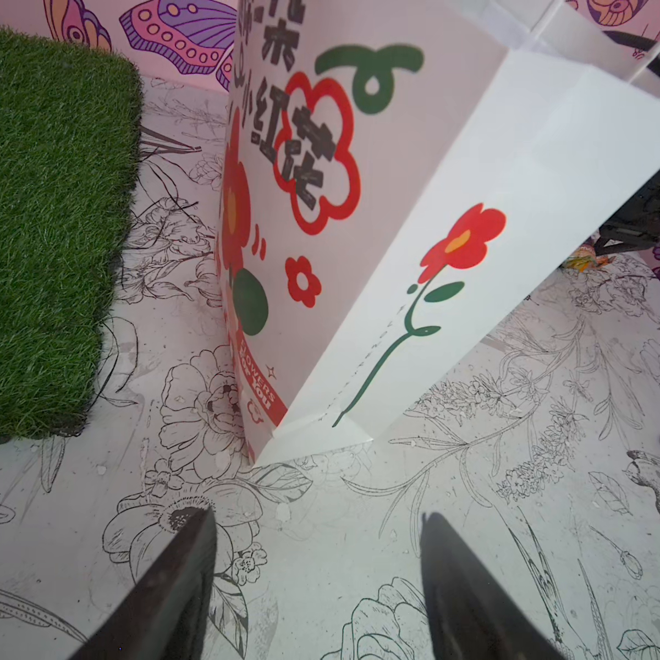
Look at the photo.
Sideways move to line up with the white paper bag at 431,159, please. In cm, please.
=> 3.0cm right
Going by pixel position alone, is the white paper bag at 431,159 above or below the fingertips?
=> above
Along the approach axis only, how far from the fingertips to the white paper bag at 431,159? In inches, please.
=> 1.8in
